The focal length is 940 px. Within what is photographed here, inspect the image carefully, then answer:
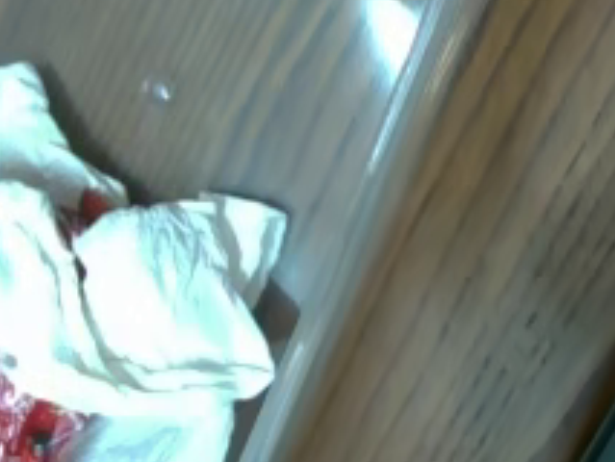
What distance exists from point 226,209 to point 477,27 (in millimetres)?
89

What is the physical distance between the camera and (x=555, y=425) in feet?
0.876

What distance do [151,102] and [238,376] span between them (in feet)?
0.298

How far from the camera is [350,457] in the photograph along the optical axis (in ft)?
0.945

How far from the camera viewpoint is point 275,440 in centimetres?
28.7

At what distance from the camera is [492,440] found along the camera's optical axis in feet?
0.897

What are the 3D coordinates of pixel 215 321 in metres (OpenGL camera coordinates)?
(-0.025, -0.025, -0.262)

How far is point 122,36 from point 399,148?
94 millimetres

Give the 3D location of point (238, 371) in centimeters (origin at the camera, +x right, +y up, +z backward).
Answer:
(-1.9, -3.9, -26.1)

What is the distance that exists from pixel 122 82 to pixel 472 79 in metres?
0.109

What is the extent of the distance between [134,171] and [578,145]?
0.445ft

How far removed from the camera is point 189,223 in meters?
0.267

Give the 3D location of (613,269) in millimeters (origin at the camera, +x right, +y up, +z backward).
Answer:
(85, -11, -257)

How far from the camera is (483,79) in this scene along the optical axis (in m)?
0.261

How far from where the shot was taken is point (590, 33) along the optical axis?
0.251 metres

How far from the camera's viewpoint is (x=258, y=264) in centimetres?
27.8

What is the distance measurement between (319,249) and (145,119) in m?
0.068

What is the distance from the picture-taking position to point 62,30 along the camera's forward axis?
299 mm
